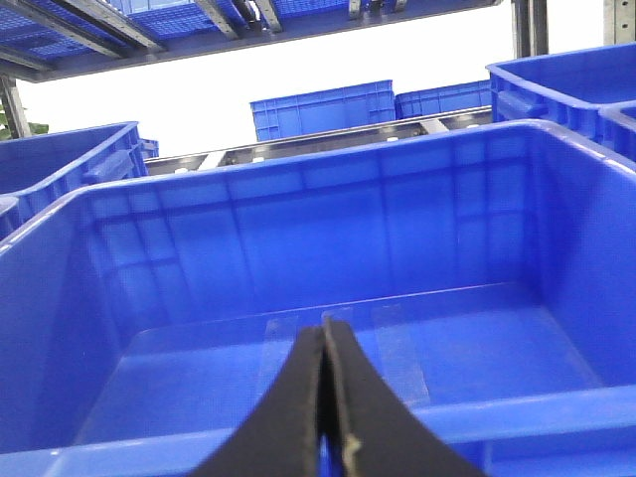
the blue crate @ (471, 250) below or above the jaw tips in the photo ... above
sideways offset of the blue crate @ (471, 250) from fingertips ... right by 6 inches
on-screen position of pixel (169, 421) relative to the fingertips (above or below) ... below
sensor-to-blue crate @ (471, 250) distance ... 18 inches
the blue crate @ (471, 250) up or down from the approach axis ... down
